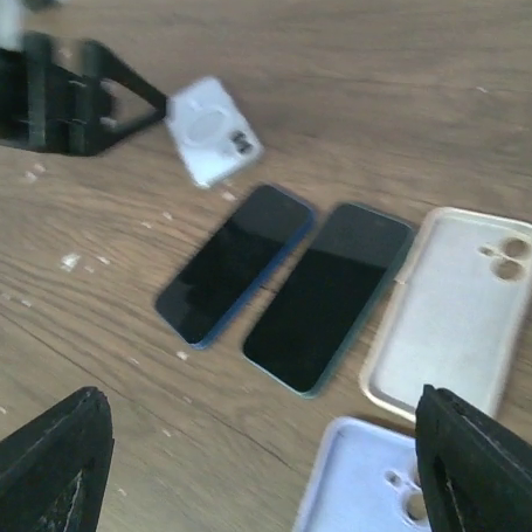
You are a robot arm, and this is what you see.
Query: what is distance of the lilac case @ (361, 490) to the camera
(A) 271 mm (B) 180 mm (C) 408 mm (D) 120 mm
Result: (A) 271 mm
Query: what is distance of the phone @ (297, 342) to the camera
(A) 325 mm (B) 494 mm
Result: (A) 325 mm
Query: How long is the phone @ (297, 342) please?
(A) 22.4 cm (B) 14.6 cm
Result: (B) 14.6 cm
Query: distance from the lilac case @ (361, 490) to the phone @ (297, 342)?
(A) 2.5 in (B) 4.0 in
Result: (B) 4.0 in
